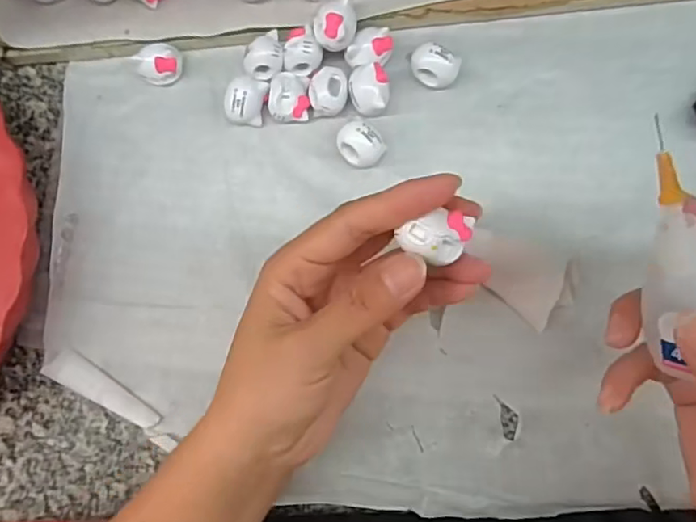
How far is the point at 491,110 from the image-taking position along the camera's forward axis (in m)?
0.303

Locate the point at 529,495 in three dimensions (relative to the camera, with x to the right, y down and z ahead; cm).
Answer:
(9.0, 11.7, 28.5)

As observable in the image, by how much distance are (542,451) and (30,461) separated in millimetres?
275

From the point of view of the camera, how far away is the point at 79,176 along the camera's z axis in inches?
12.53

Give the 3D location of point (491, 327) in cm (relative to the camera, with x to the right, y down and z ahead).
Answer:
(7.2, 3.4, 28.7)

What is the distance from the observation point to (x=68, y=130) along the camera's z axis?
1.051 ft

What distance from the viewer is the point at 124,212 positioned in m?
0.311

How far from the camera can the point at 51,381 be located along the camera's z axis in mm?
309

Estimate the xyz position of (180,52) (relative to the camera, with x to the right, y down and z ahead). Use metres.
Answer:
(-0.095, -0.118, 0.315)

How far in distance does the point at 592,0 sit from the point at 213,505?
30.3cm

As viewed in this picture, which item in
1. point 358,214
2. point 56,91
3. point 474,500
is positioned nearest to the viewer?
point 358,214

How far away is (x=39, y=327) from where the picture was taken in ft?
1.025

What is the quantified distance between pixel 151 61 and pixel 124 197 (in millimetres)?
76

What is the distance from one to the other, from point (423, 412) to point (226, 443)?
0.380 ft

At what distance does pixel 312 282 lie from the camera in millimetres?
215

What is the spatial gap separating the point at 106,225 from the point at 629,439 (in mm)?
294

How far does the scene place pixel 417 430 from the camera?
289 millimetres

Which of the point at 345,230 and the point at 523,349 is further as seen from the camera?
the point at 523,349

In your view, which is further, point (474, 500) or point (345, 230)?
point (474, 500)

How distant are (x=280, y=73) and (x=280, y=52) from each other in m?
0.011

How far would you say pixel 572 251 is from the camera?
283mm

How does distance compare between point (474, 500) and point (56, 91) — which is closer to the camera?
point (474, 500)

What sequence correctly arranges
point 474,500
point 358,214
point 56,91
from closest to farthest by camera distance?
1. point 358,214
2. point 474,500
3. point 56,91
